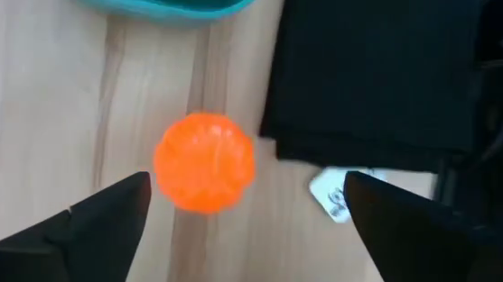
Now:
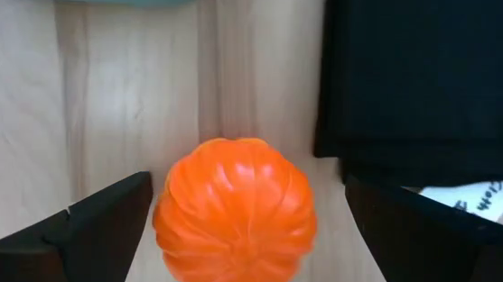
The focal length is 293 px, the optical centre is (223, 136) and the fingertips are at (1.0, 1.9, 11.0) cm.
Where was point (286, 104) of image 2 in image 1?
[245, 100]
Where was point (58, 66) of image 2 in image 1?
[103, 54]
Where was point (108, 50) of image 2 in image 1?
[137, 52]
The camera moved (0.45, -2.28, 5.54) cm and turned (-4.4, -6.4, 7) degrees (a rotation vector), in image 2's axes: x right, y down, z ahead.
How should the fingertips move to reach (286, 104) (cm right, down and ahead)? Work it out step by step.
Same point in image 1: (245, 100)
Lens distortion: small
With the camera's turn undone = (245, 100) rotated by (4.4, 6.4, -7) degrees = (273, 72)
Parallax in y = 72 - 104 = -32 px
Pixels from centre = 72 - 136 = -64 px
Depth = (focal length * move down - pixels from centre * move ahead) / parallax = (293 * (-2.28) - (-64) * 5.54) / (-32) = (-668.04 - (-354.56)) / (-32) = -313.48 / (-32) = 9.8 cm
Right of the camera = (x - centre x) * depth / focal length = (286 - 223) * 9.8 / 293 = 2.1 cm
Down from the camera = (y - centre y) * depth / focal length = (104 - 136) * 9.8 / 293 = -1.1 cm
Offset = (right, down, depth) - fingertips = (2.1, -1.1, 9.8) - (1.0, 1.9, 11.0) = (1.1, -3.0, -1.2) cm
If I closed now, would that point be between the fingertips? no
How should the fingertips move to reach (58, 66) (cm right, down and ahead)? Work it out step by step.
Same point in image 1: (103, 54)
Lens distortion: small
With the camera's turn undone = (103, 54) rotated by (4.4, 6.4, -7) degrees = (127, 46)
Parallax in x = 127 - 58 = 69 px
Pixels from centre = 127 - 223 = -96 px
Depth = (focal length * move right - pixels from centre * move ahead) / parallax = (293 * 0.45 - (-96) * 5.54) / 69 = (131.85 - (-531.84)) / 69 = 663.69 / 69 = 9.6 cm
Right of the camera = (x - centre x) * depth / focal length = (58 - 223) * 9.6 / 293 = -5.4 cm
Down from the camera = (y - centre y) * depth / focal length = (66 - 136) * 9.6 / 293 = -2.3 cm
Offset = (right, down, depth) - fingertips = (-5.4, -2.3, 9.6) - (1.0, 1.9, 11.0) = (-6.4, -4.2, -1.4) cm
If I closed now, would that point be between the fingertips? no
